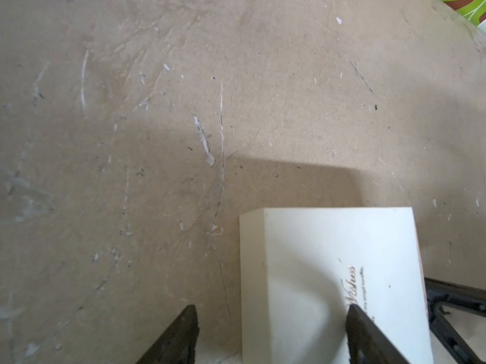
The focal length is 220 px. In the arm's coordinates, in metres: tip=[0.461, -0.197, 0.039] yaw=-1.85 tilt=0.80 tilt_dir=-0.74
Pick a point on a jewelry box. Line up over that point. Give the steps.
Jewelry box: pixel (303, 256)
Going straight down, the gripper lands at: (274, 319)
Gap right in the picture: about 0.008 m
Gap up in the picture: about 0.024 m
Picture right, in the arm's axes = (cos(yaw), sin(yaw)) = (cos(-1.85), sin(-1.85)) = (-0.276, -0.961)
Picture up, in the arm's axes = (-sin(yaw), cos(yaw)) = (0.961, -0.276)
Move = gap right * picture right + gap up * picture up = 0.008 * (-0.276, -0.961) + 0.024 * (0.961, -0.276) = (0.021, -0.014) m
Target = tip + move = (0.461, -0.197) + (0.021, -0.014) = (0.482, -0.211) m
Length of the move = sqrt(0.021^2 + (-0.014)^2) = 0.025 m
Already lined up (within 0.02 m)? 0.025 >= 0.02, so no
